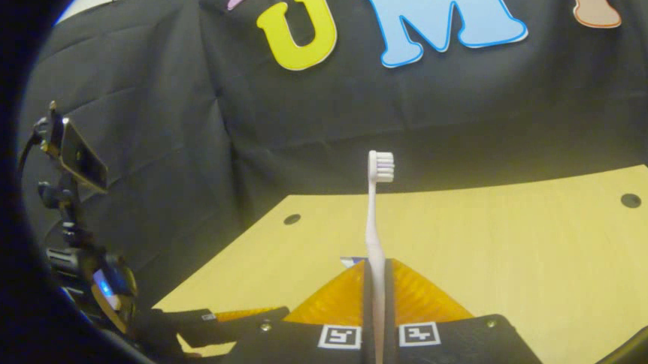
Camera distance of the spot at pixel <385, 119>? In m, please. No need to be exact. Tell me briefly.
=> Depth: 0.58 metres.
the camera and the spot at pixel <326, 59> less than 0.3 metres apart? Reply YES or NO.
=> NO.
the depth at the spot at pixel <498, 139>? In m, please. No need to be exact. Tell me briefly.
=> That's 0.42 metres.
Depth-wise, the spot at pixel <542, 37> or the spot at pixel <352, 186>: which comes first? Tell me briefly.
=> Should be the spot at pixel <542, 37>.
Straight-line distance, the spot at pixel <326, 59> to the spot at pixel <489, 299>? In m, please. No need to be exact. Tell me briefly.
=> Approximately 0.70 metres.
Checking: how far is the spot at pixel <352, 186> from the spot at pixel <385, 119>? In m, please. No need to be exact. Tell me briefly.
=> Estimated: 0.27 metres.
Which is closer to where the photo was taken from, the spot at pixel <185, 184> or the spot at pixel <489, 299>? Tell me briefly.
=> The spot at pixel <489, 299> is closer to the camera.
Can you estimate how far the spot at pixel <498, 139> is from the spot at pixel <542, 37>? In m, please. No need to be exact. Tell me briefly.
=> I get 0.28 metres.
